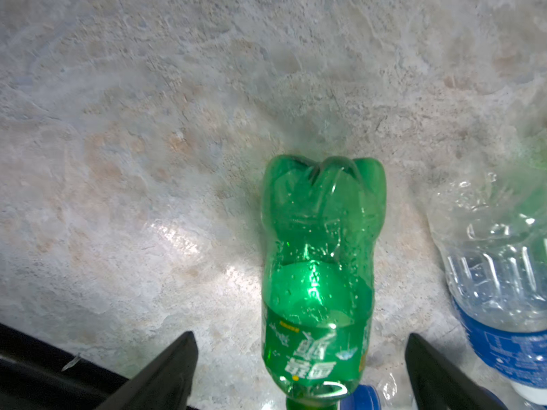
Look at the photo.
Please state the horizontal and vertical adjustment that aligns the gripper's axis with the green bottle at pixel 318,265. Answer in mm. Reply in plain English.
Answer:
The in-plane displacement from the gripper axis to the green bottle at pixel 318,265 amounts to 8 mm right and 23 mm up.
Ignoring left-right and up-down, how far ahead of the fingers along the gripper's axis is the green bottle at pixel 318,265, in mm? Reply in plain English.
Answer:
Projected onto the approach axis, the distance from the fingertips to the green bottle at pixel 318,265 comes to 17 mm.
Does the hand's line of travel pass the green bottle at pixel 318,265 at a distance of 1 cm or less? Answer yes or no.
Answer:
no
